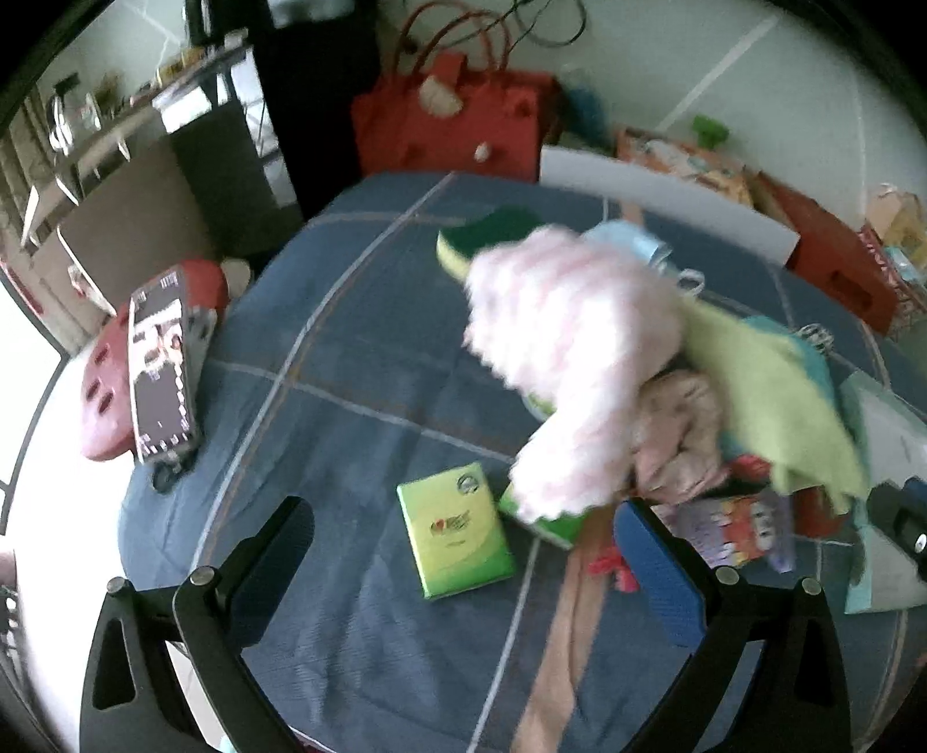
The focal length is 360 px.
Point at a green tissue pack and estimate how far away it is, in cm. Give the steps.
Location: (455, 536)
Endpoints: (410, 544), (499, 517)
Span in pixels = √((499 - 410)² + (544 - 517)²) = 93 px
Real span ≈ 4.6 cm
Depth = focal length · real span / span in pixels = 360 · 4.6 / 93 = 17.8 cm
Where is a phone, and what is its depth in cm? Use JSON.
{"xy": [160, 371], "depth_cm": 21.2}
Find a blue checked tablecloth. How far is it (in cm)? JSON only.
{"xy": [360, 371], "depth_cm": 24.1}
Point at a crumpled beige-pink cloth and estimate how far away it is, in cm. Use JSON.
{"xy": [678, 435], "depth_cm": 16.8}
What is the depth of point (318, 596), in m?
0.169
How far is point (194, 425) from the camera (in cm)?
21.4
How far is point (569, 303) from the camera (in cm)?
13.6
